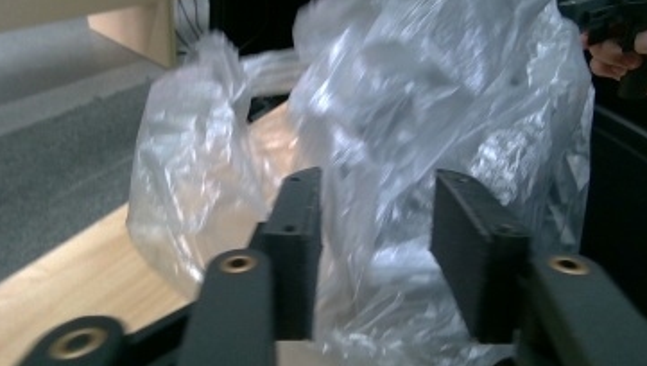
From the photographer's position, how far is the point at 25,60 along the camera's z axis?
179.0 cm

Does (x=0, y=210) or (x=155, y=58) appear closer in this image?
(x=0, y=210)

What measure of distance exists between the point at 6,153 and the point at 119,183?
0.396 m

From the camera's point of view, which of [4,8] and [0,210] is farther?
[4,8]

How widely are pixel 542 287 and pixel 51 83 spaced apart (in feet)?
6.807

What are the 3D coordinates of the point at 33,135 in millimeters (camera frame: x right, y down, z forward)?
(-1045, -172, 1449)

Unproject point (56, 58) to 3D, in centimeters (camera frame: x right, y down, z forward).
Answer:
(-123.0, -57.7, 184.5)

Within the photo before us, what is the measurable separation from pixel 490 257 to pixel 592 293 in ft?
0.055

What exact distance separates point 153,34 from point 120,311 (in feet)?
6.128

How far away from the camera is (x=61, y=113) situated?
5.139 feet

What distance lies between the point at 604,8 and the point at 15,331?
554 mm

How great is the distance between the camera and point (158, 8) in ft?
5.974

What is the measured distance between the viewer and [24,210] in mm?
1208

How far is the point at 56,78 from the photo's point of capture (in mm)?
1730

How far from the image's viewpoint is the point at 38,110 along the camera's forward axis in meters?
1.558

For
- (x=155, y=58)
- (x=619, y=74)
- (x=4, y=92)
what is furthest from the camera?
(x=155, y=58)

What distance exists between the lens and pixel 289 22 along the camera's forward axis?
1.514 m

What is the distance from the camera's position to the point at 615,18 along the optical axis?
292 mm

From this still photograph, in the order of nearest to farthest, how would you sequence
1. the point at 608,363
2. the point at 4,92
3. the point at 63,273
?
the point at 608,363, the point at 63,273, the point at 4,92

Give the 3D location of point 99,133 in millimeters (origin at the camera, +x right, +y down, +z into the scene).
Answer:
(-850, -188, 1518)

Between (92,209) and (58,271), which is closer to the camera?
(58,271)

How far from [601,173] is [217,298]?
1.027 ft

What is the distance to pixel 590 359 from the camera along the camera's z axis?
0.150 feet
